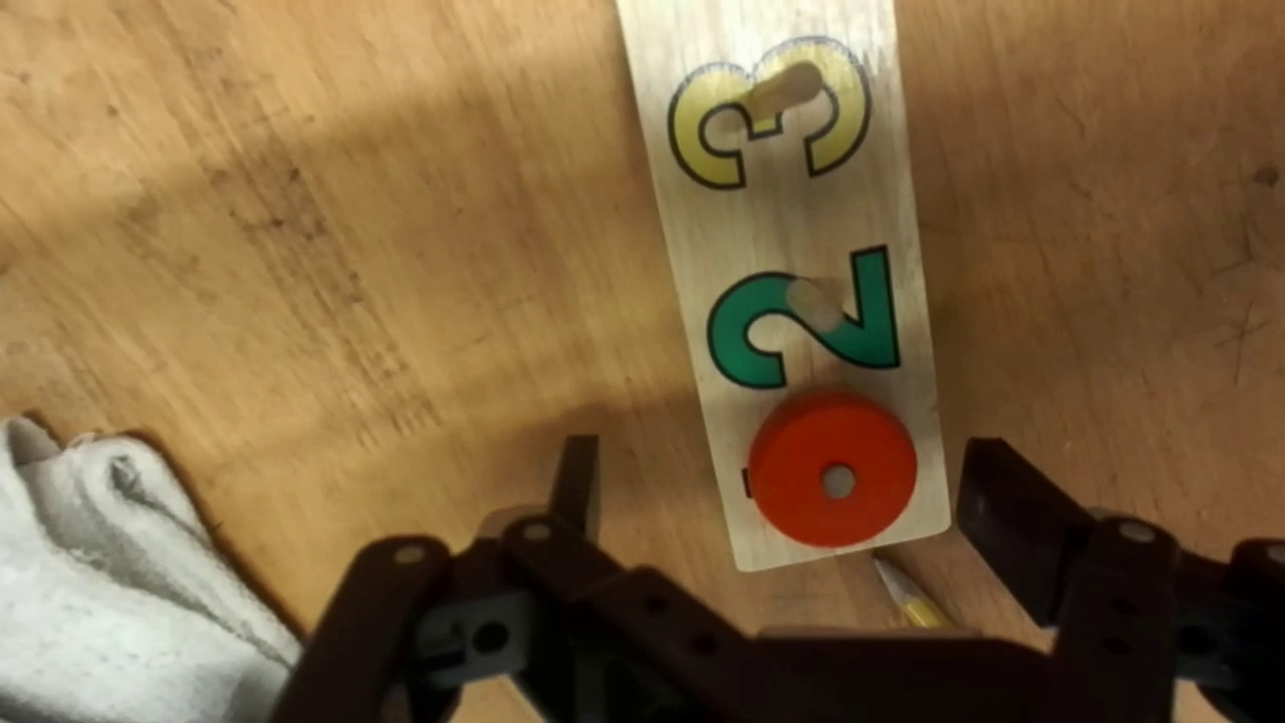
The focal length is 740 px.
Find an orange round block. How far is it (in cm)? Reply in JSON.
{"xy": [827, 430], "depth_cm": 15.8}
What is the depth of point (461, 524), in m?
0.19
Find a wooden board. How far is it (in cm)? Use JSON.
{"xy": [783, 189], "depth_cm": 15.5}
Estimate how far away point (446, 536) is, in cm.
19.0
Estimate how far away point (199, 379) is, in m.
0.18
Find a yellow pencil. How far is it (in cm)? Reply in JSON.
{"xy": [908, 593], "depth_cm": 18.9}
